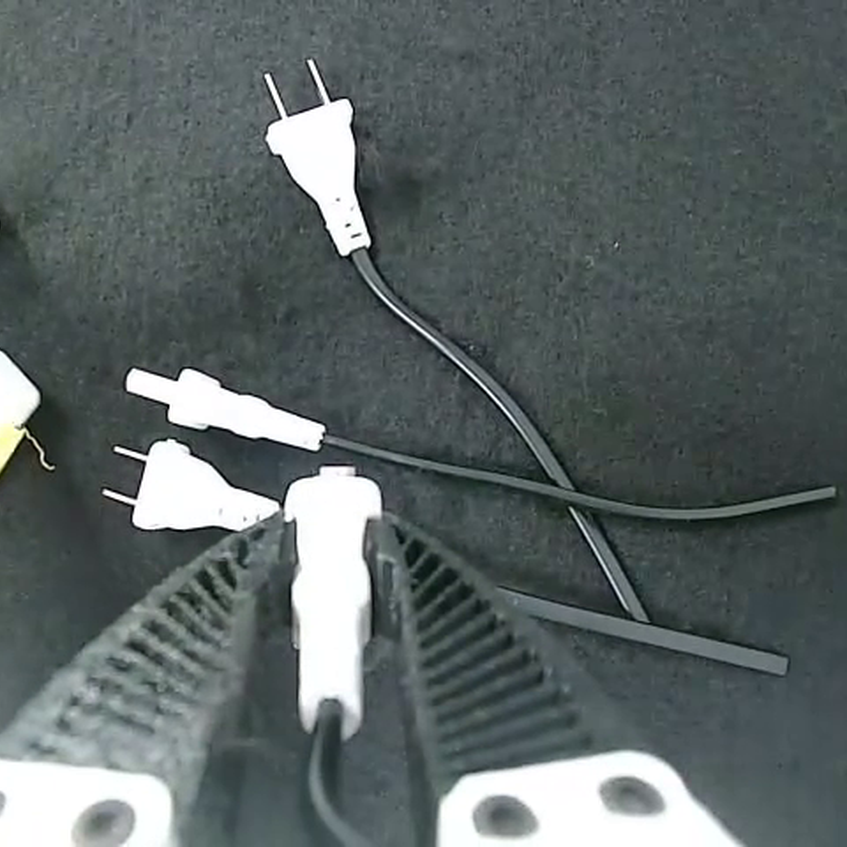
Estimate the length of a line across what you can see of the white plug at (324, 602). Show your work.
Actual span: about 1.2 cm
Edge pixels: (292, 602), (371, 602)
Span in the image = 371 - 292 = 79 px
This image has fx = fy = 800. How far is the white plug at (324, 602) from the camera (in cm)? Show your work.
Distance = focal length * actual span / span in the image = 800 * 1.2 / 79 = 12.2 cm
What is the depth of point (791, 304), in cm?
19.9
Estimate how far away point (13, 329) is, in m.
0.234
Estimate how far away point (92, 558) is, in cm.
22.5
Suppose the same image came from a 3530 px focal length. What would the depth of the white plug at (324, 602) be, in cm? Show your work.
Distance = focal length * actual span / span in the image = 3530 * 1.2 / 79 = 53.6 cm
